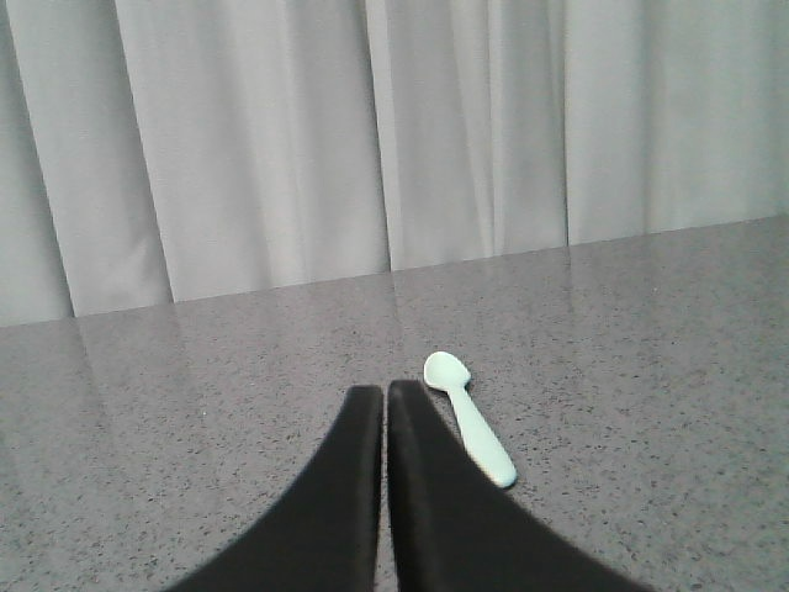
Query: is the spoon at (448,375) on the gripper's right side
Answer yes or no.
Result: Yes
Query: Ignoring left-right and up-down, how far ahead of the fingers along the approach axis is the spoon at (448,375)? Round it.
Result: The spoon at (448,375) is 28 centimeters ahead.
